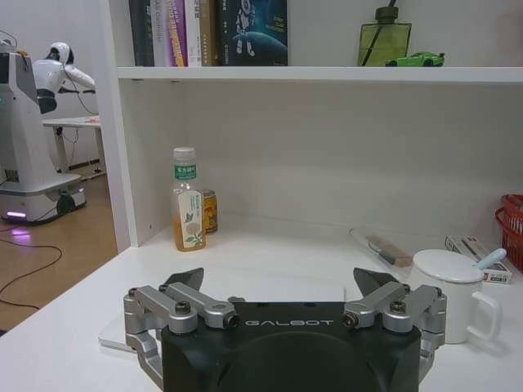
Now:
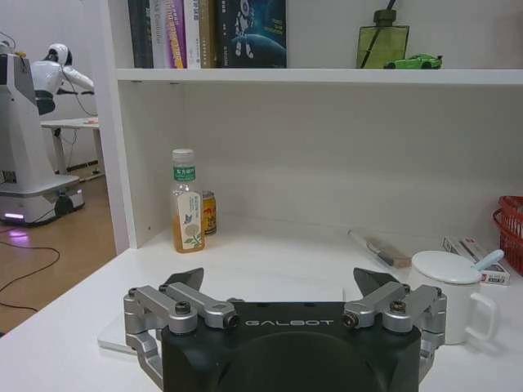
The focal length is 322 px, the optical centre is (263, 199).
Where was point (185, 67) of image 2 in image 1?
[185, 65]
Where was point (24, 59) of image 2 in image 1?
[26, 57]
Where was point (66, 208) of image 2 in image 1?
[68, 207]
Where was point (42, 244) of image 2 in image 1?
[44, 243]
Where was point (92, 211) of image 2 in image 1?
[94, 210]
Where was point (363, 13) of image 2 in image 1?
[363, 11]
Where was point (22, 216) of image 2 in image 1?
[24, 215]
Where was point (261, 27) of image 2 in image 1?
[262, 25]
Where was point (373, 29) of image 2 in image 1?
[374, 27]
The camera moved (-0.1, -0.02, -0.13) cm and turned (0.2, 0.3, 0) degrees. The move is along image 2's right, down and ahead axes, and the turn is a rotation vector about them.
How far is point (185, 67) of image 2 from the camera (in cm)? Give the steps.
In image 1: (185, 65)
Lens distortion: small
Corrected for the turn = (185, 65) rotated by (-0.2, -0.3, 0) degrees = (183, 66)
Shift in x = 183 − 185 = -2 px, too small to triangulate
Depth ≈ 58.5 cm
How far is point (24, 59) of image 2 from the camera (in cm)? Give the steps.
In image 1: (26, 57)
Lens distortion: small
Corrected for the turn = (26, 57) rotated by (-0.2, -0.3, 0) degrees = (24, 58)
Shift in y = 58 − 59 = -1 px, too small to triangulate
Depth ≈ 233.9 cm
